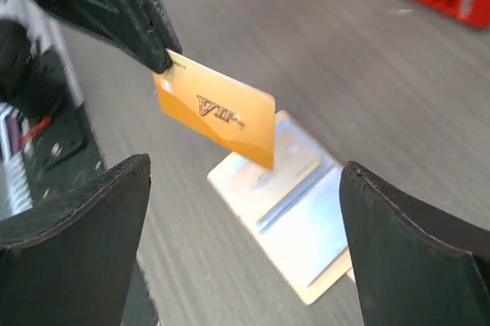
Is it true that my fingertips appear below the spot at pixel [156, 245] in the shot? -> no
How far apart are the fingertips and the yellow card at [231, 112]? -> 6.5 centimeters
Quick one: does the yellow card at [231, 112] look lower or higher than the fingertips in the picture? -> higher
